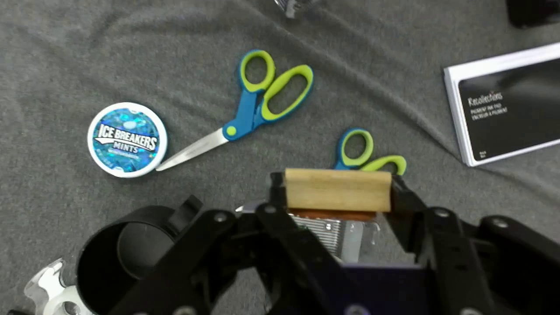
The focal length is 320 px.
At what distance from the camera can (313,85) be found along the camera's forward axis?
37.4 cm

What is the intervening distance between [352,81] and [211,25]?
6.86 inches

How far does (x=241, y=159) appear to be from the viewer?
0.36 metres

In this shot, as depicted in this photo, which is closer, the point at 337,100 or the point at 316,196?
the point at 316,196

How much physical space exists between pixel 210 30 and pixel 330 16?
0.460 ft

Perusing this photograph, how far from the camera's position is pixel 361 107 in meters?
0.38

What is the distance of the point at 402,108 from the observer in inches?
15.35

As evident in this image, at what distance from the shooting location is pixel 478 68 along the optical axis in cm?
39.4

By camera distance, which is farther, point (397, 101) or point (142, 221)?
point (397, 101)

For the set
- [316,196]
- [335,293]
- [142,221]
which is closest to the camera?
[335,293]

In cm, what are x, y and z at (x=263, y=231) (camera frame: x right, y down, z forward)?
(-0.6, 2.5, 11.2)

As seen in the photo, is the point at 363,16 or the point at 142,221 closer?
the point at 142,221

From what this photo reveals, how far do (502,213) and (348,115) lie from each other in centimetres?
23.7

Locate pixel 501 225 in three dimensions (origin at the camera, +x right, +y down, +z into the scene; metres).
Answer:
(0.079, 0.024, 0.115)

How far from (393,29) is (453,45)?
0.263ft

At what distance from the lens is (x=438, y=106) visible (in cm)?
39.7

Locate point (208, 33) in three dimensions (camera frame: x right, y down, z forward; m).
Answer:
(-0.080, -0.141, 0.359)

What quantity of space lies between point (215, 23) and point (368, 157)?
232 millimetres

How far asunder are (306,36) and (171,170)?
218mm

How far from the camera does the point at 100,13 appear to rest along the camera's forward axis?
342 millimetres

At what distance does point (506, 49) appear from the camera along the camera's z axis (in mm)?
410

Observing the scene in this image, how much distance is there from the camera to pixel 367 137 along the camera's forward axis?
375 mm

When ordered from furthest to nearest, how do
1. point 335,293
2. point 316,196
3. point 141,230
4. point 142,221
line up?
point 141,230
point 142,221
point 316,196
point 335,293
